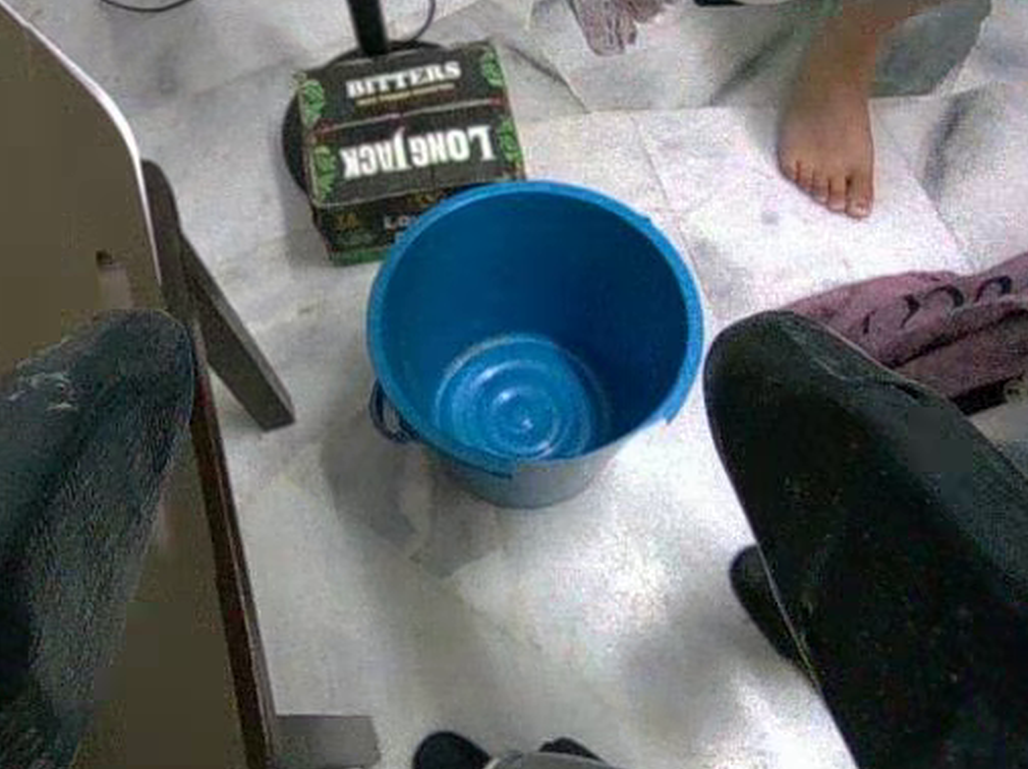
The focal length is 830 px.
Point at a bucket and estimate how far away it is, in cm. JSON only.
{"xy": [530, 332], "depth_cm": 87.2}
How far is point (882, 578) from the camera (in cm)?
6.8
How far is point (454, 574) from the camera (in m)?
0.791
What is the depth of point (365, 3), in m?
0.878
